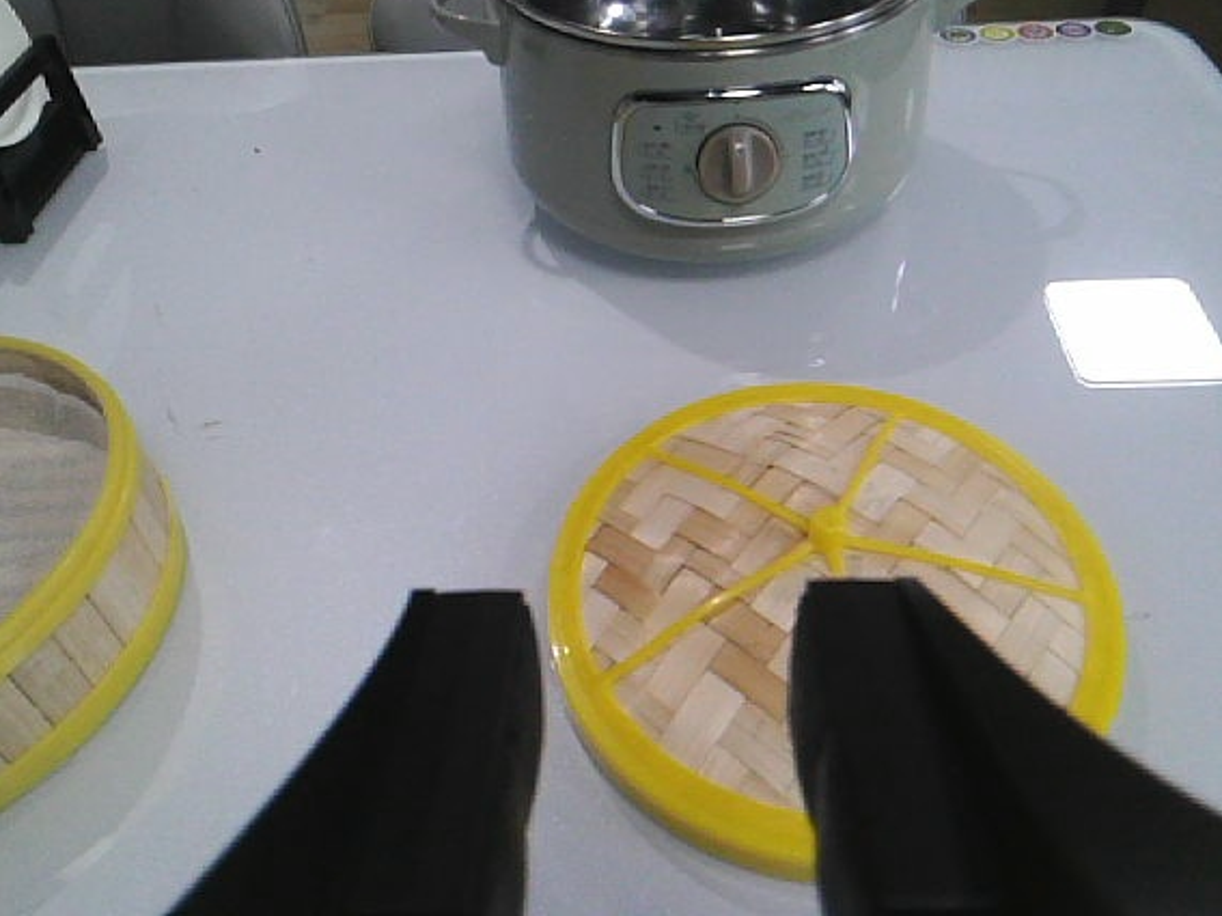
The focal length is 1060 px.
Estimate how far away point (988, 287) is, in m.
0.576
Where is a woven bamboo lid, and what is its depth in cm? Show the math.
Location: (761, 490)
Opposite edges: (578, 727), (1054, 487)
Apparent span = sqrt((1054 - 578)^2 + (727 - 487)^2) = 533 px
Actual span ≈ 22.0 cm
Depth = focal length * actual span / apparent span = 1060 * 22.0 / 533 = 43.8 cm
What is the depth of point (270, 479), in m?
0.495
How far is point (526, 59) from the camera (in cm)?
53.9
